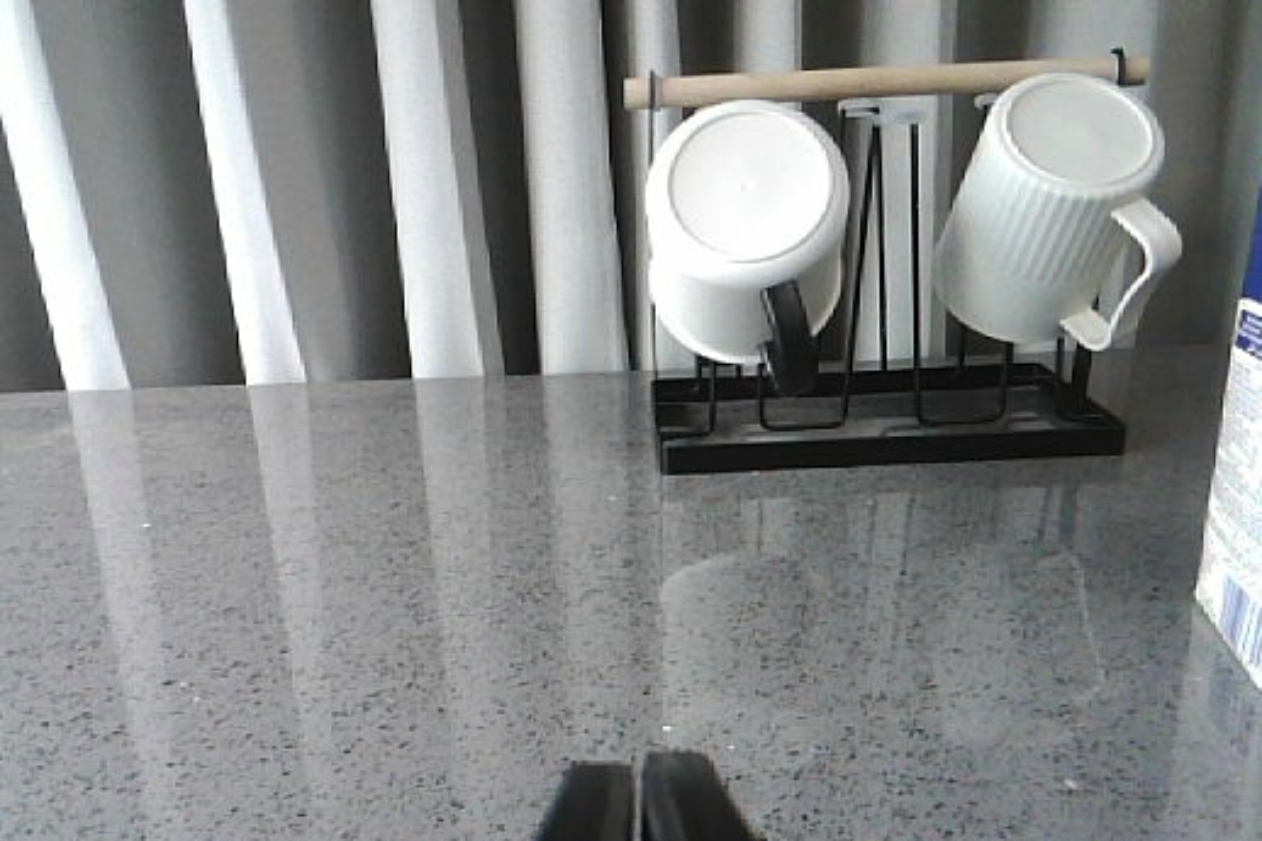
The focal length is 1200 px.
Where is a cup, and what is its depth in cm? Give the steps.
Pixel: (1065, 164)
Opposite edges: (964, 176), (1175, 260)
Size in pixels = √((1175 - 964)² + (260 - 176)²) = 227 px
Physical size ≈ 9.8 cm
Distance = focal length · physical size / size in pixels = 1200 · 9.8 / 227 = 51.8 cm
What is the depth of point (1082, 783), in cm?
32.1
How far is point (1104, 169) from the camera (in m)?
0.506
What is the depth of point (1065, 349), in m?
0.733
